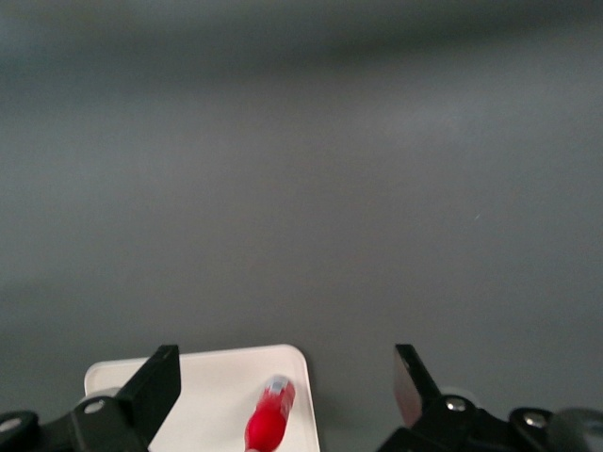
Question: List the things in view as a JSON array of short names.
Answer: ["white tray", "red bottle-shaped object", "left black gripper finger", "right black gripper finger", "grey surface"]

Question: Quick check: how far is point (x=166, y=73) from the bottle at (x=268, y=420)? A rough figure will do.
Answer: Roughly 0.53 metres.

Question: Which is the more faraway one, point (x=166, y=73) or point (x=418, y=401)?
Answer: Point (x=166, y=73).

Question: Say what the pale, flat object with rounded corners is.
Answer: It is a white tray.

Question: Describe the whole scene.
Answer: A plain dark grey surface fills most of the view, with a white tray at the bottom holding a small red bottle-shaped object. Two black gripper fingers reach in from the lower left and lower right corners.

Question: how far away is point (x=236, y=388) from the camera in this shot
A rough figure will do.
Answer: Roughly 0.59 metres.

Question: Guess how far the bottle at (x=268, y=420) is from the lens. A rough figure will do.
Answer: Roughly 0.48 metres.

